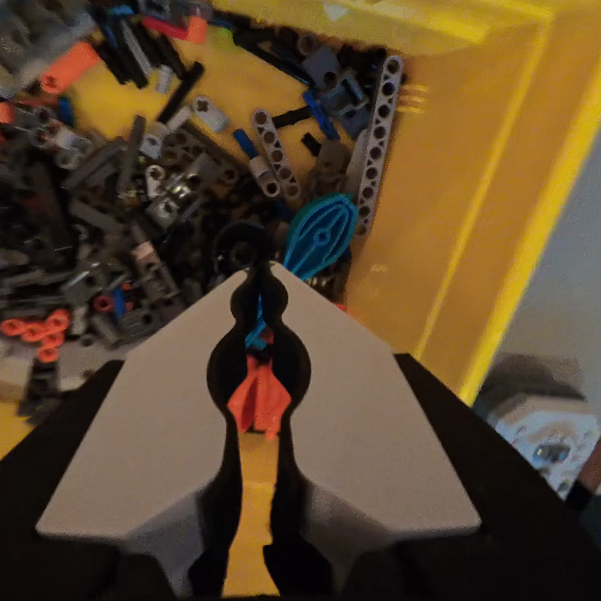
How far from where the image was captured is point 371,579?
5.8cm

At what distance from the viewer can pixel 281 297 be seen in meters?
0.12

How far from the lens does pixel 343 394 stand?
0.287 ft

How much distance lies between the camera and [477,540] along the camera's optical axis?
6.5 cm

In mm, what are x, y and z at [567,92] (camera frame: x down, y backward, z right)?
(-53, -126, 67)

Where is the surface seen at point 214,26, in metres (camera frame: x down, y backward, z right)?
(-0.104, -0.177, -0.034)

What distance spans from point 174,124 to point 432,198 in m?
0.10

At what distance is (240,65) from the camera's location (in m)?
0.18

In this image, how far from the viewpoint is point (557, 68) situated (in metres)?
0.13

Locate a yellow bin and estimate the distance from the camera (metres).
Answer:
(490,188), 0.149 metres

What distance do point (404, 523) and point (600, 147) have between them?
0.23 m

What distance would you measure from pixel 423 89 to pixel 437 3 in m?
0.05

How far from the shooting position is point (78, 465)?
0.07m

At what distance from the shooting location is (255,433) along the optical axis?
0.24m
